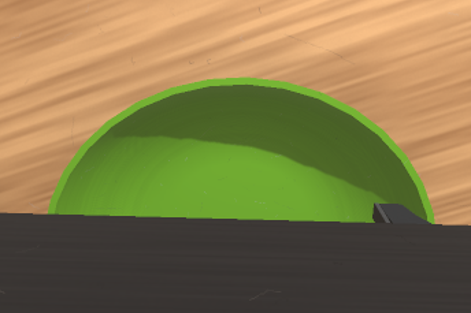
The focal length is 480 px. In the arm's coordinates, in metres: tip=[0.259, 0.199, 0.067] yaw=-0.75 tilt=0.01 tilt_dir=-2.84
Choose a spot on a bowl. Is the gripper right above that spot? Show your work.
Bowl: pixel (240, 159)
Spot straight below the gripper: (201, 109)
Gap right in the image: about 0.019 m
Gap up in the image: about -0.030 m
Image right, in the arm's axes = (cos(yaw), sin(yaw)) = (cos(-0.75), sin(-0.75)) = (0.732, -0.682)
Image up, in the arm's axes = (-sin(yaw), cos(yaw)) = (0.682, 0.732)
Move = gap right * image right + gap up * image up = 0.019 * (0.732, -0.682) + (-0.030) * (0.682, 0.732) = (-0.007, -0.035) m
Target = tip + move = (0.259, 0.199) + (-0.007, -0.035) = (0.252, 0.164) m
Length of the move = sqrt((-0.007)^2 + (-0.035)^2) = 0.036 m
Lined up (within 0.02 m)? 0.036 >= 0.02, so no
